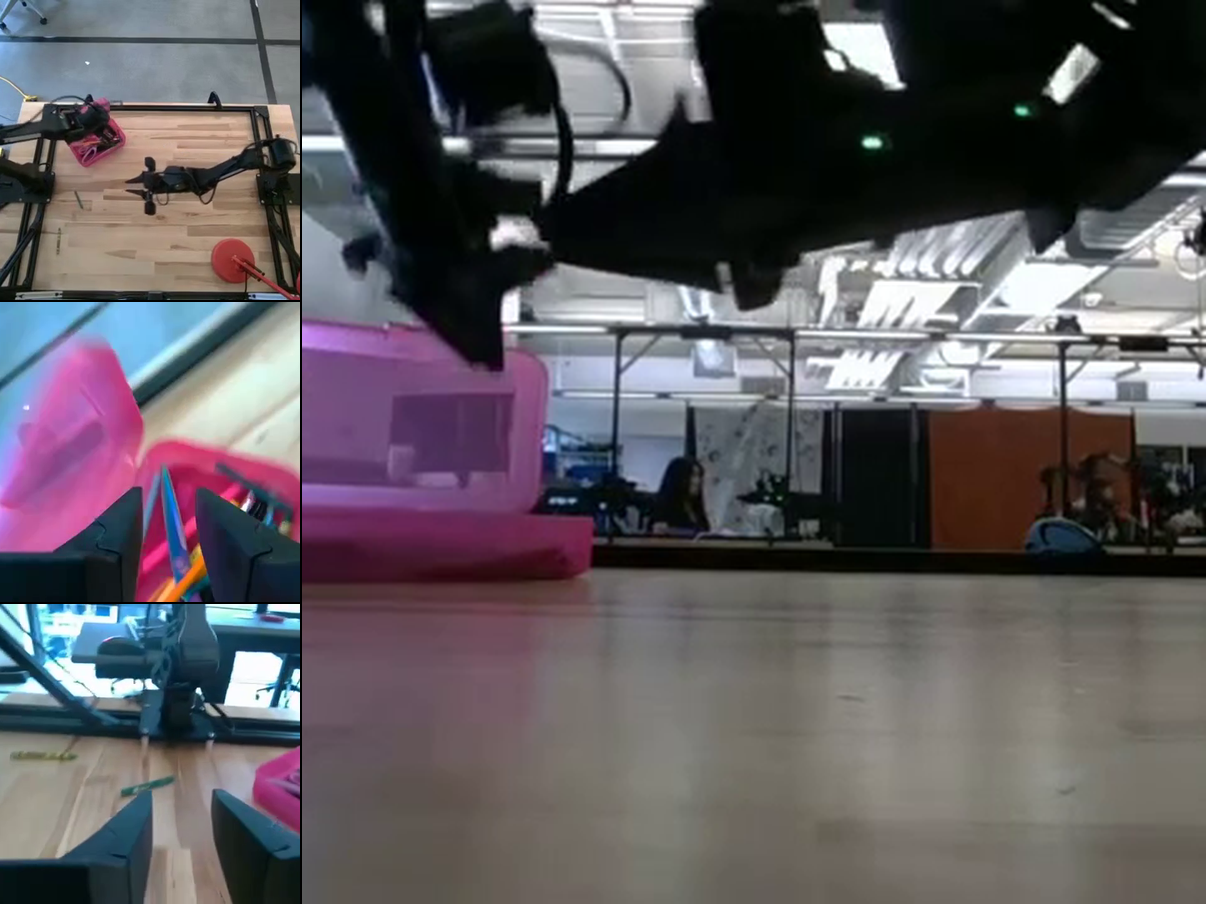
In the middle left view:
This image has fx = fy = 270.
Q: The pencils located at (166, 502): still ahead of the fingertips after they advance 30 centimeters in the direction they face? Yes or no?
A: No
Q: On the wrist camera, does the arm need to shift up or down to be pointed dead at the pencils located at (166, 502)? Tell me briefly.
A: Down, as the camera sees it.
